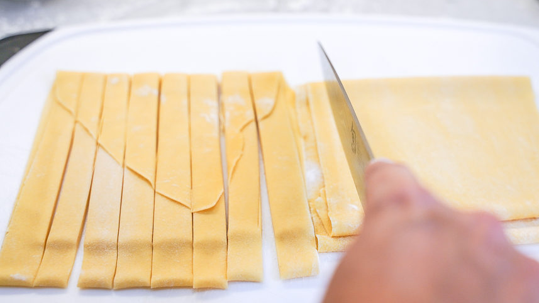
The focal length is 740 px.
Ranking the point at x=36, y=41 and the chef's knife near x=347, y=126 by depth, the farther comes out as the point at x=36, y=41.
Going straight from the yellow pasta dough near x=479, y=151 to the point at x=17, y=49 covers 33 cm.
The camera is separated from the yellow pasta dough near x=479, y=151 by 48 cm.
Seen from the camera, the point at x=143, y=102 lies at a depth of 48 cm.
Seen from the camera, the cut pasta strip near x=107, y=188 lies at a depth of 43 cm.
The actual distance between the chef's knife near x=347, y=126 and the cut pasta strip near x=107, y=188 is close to 15 cm.
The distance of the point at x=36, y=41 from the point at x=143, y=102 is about 11 cm.
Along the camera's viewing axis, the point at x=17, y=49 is 52 cm out.
